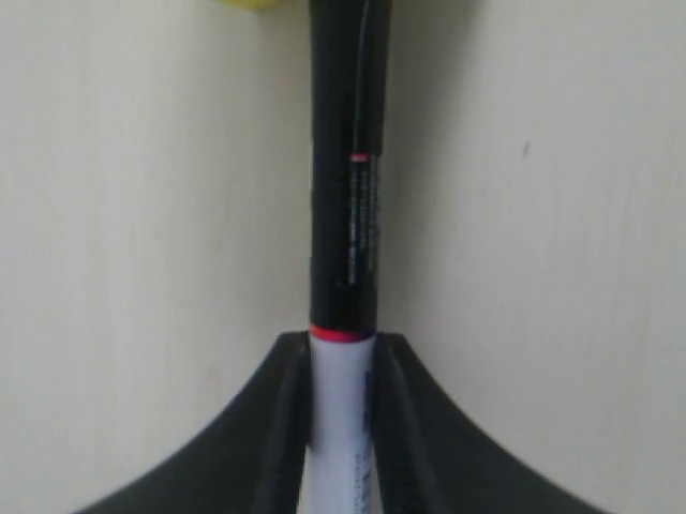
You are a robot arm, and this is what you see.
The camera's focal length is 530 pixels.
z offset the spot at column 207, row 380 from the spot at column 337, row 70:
7.5cm
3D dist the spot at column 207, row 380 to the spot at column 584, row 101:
13.1cm
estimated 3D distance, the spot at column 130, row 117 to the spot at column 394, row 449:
13.0cm
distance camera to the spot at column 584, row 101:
10.3cm
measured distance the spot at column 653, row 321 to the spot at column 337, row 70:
7.7cm
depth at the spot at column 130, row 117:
16.6cm
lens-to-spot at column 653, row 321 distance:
10.3cm
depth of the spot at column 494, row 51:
11.0cm
